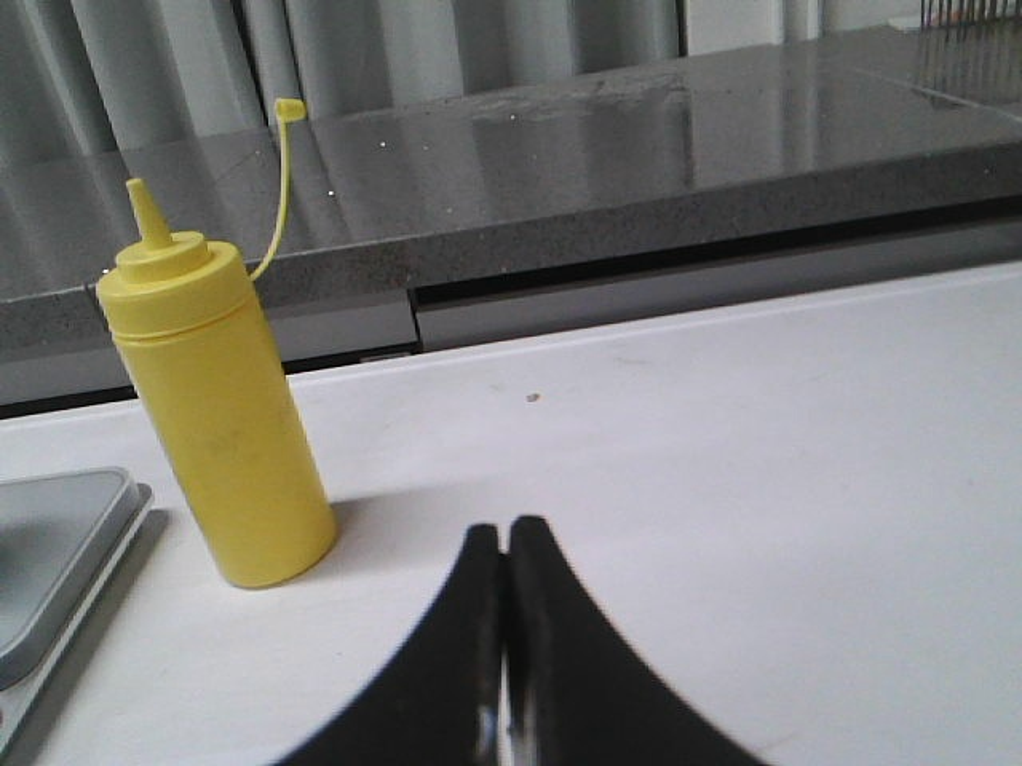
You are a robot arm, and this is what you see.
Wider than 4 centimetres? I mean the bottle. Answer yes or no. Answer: Yes
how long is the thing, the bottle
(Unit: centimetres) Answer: 19.9 centimetres
